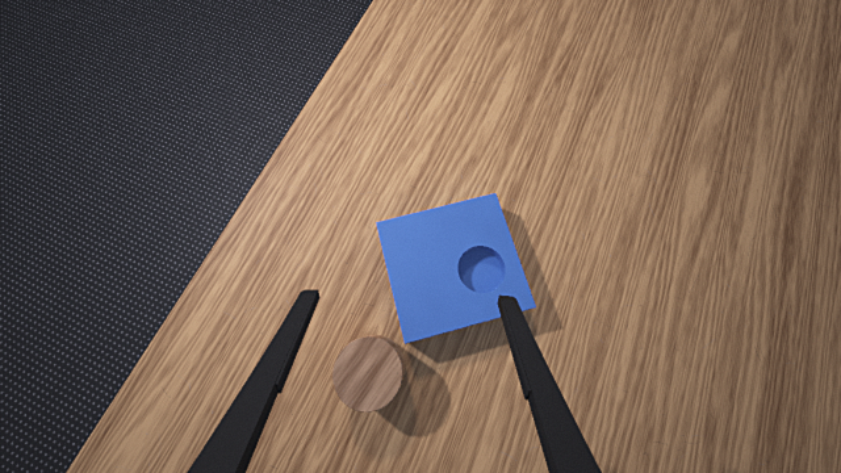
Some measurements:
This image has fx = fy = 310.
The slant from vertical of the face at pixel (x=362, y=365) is 90°.
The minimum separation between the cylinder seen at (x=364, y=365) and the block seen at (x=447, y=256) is 0.3 inches.
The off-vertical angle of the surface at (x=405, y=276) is 90°.
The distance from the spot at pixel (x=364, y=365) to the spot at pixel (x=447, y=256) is 4.1 inches.
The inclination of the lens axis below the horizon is 75°.
